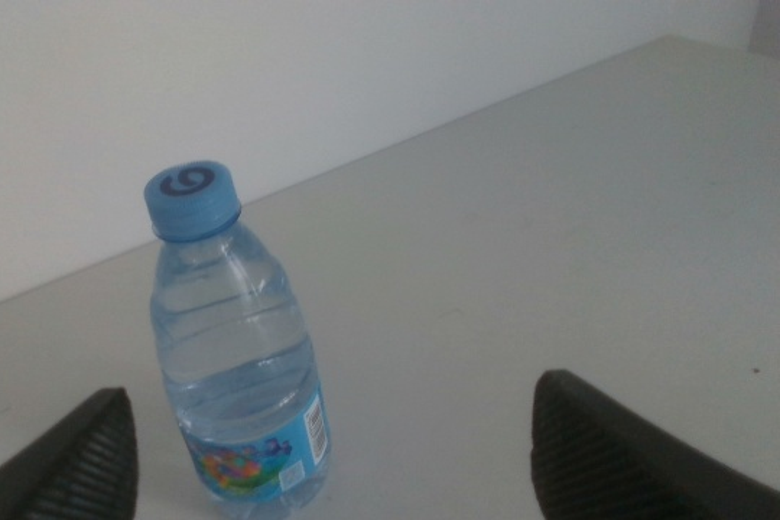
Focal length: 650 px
Query: left or right: which way must the printed label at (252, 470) shift to be centred horizontally in the frame?
A) left
B) right
Result: B) right
Query: Does moving the gripper forward 30 cm result in the fingertips passing the cap at (191, 195)?
A) No
B) Yes
Result: B) Yes
Query: Determine whether the gripper lies to the right or left of the cap at (191, 195) in image coordinates.
A) left
B) right
Result: B) right
Query: Should the gripper go up or down in the frame to retreat from the printed label?
A) up
B) down
Result: A) up
Query: Does a 20 cm forward stroke of the gripper leave the fingertips short of the printed label?
A) Yes
B) No
Result: B) No
Query: The cap at (191, 195) won't move. To reach it, does the printed label go up or down in the image?
A) down
B) up
Result: B) up
